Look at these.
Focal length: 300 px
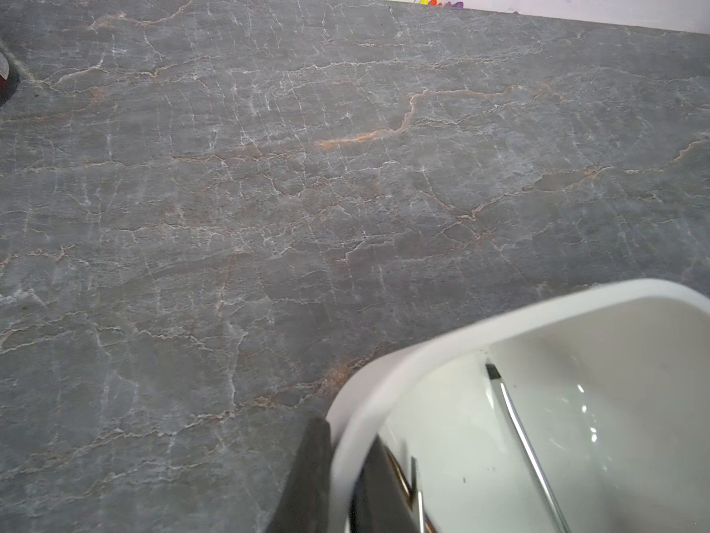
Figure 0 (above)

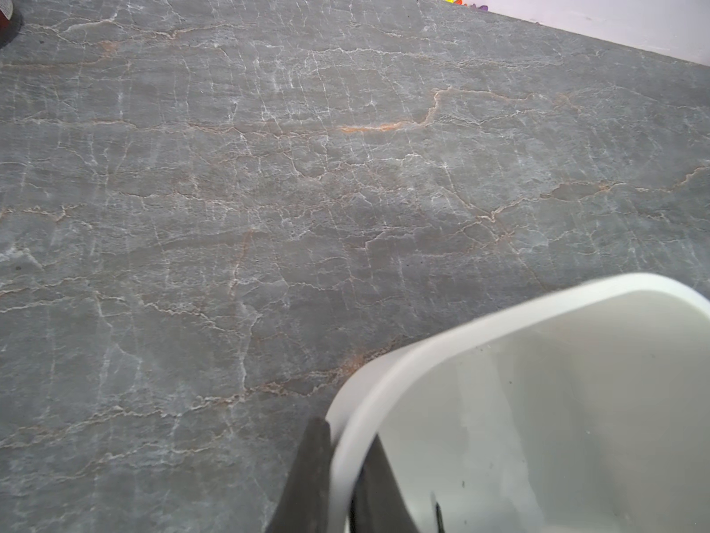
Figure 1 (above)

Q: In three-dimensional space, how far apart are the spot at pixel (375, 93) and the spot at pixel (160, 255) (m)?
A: 0.209 m
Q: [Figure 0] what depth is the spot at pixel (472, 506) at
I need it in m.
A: 0.155 m
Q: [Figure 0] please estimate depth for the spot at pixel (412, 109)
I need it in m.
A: 0.274 m
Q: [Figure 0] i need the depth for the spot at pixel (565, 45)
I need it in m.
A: 0.344 m
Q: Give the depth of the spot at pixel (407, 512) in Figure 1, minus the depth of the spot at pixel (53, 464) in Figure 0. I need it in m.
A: -0.084 m
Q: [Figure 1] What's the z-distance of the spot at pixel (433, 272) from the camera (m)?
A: 0.212 m
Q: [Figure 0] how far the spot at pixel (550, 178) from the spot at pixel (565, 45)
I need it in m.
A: 0.184 m
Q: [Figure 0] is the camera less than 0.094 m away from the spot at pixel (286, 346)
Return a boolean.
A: false
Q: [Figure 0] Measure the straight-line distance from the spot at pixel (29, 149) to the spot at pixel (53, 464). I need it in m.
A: 0.205 m
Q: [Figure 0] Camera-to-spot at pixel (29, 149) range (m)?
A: 0.200 m
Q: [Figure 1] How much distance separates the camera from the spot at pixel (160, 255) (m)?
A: 0.171 m
